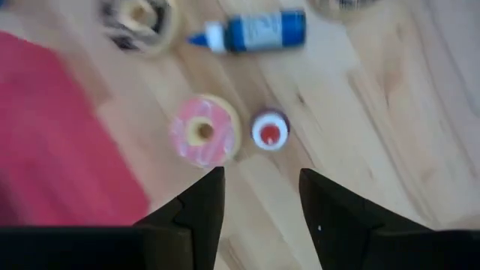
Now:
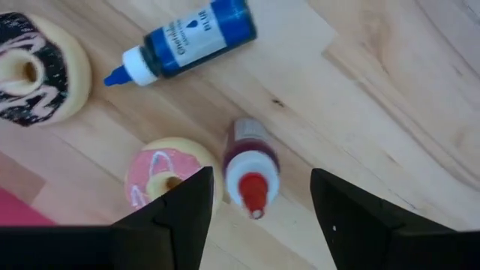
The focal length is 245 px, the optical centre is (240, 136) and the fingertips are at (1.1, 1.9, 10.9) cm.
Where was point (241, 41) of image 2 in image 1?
[292, 46]
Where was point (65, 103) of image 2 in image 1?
[157, 46]
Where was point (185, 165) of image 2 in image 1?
[220, 117]
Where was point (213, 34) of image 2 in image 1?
[275, 34]
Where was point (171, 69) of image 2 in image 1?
[238, 48]
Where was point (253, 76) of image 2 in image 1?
[291, 74]
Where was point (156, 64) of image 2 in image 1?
[229, 41]
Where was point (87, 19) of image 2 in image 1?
out of view
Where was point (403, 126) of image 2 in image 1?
[386, 149]
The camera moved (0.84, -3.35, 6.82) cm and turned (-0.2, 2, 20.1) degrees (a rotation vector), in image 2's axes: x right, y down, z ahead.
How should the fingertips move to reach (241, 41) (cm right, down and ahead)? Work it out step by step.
In image 1: (292, 46)
Lens distortion: small
Corrected for the turn = (292, 46) rotated by (0.2, -2, -20.1) degrees = (249, 35)
Disparity in x = 249 - 241 = 8 px, too small to triangulate
Estimated depth: about 17.0 cm
Right of the camera = (x - centre x) * depth / focal length = (241 - 240) * 17.0 / 245 = 0.1 cm
Down from the camera = (y - centre y) * depth / focal length = (41 - 136) * 17.0 / 245 = -6.6 cm
From the fingertips = (right, down, depth) - fingertips = (0.1, -6.6, 17.0) - (1.1, 1.9, 10.9) = (-1.0, -8.5, 6.1) cm
Would closing now pinch that exact spot? no
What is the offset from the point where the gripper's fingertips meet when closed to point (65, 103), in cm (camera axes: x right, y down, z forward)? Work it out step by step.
In image 1: (157, 46)
Lens distortion: small
Corrected for the turn = (157, 46) rotated by (0.2, -2, -20.1) degrees = (121, 80)
Disparity in x = 121 - 65 = 56 px
Pixels from centre = 121 - 240 = -119 px
Depth = (focal length * move right - pixels from centre * move ahead) / disparity = (245 * 0.84 - (-119) * 6.82) / 56 = (205.8 - (-811.58)) / 56 = 1017.38 / 56 = 18.2 cm
Right of the camera: about -13.2 cm
Down from the camera: about -2.4 cm
From the fingertips = (right, down, depth) - fingertips = (-13.2, -2.4, 18.2) - (1.1, 1.9, 10.9) = (-14.3, -4.3, 7.3) cm
Would closing now pinch that exact spot? no
